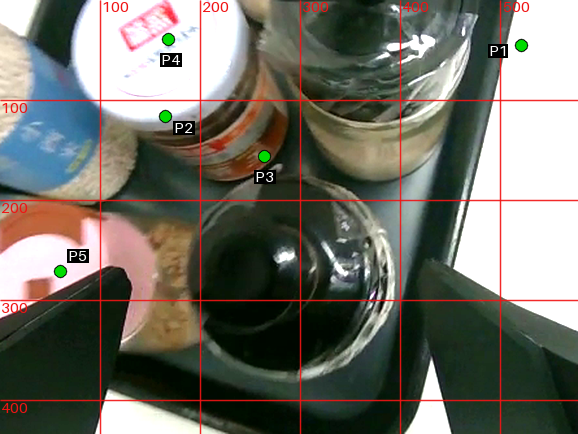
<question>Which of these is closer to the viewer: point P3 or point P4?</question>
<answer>Point P4.</answer>
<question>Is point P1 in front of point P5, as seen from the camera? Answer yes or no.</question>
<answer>No.</answer>
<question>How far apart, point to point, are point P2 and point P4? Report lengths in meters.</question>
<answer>0.027 meters.</answer>
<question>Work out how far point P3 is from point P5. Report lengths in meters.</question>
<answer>0.115 meters.</answer>
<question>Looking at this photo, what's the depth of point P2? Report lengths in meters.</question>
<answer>0.170 meters.</answer>
